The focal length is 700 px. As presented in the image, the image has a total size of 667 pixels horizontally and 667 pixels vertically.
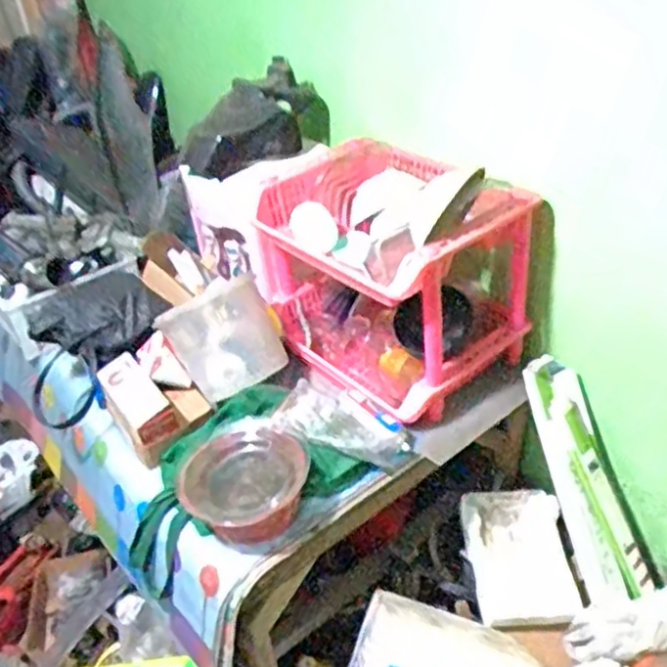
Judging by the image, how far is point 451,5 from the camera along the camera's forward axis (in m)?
1.571

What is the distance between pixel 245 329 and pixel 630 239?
0.697m

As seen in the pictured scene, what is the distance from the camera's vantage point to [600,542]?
1268 mm

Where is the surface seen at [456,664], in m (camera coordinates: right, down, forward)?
(0.194, 0.523, 1.100)

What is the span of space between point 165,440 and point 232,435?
0.186 meters

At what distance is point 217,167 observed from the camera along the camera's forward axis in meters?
1.369

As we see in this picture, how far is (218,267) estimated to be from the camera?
1514 millimetres

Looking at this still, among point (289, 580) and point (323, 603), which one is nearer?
point (289, 580)

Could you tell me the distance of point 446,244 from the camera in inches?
41.92

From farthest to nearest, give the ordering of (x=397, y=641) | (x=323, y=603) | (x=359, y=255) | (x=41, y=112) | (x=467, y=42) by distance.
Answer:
(x=41, y=112)
(x=467, y=42)
(x=323, y=603)
(x=359, y=255)
(x=397, y=641)

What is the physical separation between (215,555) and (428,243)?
0.594 metres

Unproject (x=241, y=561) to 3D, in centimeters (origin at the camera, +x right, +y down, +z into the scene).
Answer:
(-14.4, 35.6, 108.5)

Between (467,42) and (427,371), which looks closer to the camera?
(427,371)

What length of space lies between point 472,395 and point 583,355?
8.59 inches

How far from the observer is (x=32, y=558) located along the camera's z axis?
6.004 feet

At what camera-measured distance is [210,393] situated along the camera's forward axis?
50.48 inches

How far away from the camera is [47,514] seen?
198.1 cm

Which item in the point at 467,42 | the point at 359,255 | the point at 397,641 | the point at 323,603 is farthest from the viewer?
the point at 467,42

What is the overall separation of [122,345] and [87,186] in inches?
24.53

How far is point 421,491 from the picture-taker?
4.832 feet

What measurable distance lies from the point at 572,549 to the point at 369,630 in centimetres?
42.0

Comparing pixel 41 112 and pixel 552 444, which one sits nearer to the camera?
pixel 552 444

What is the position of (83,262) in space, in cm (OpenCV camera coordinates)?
(-57.3, -16.3, 159.9)
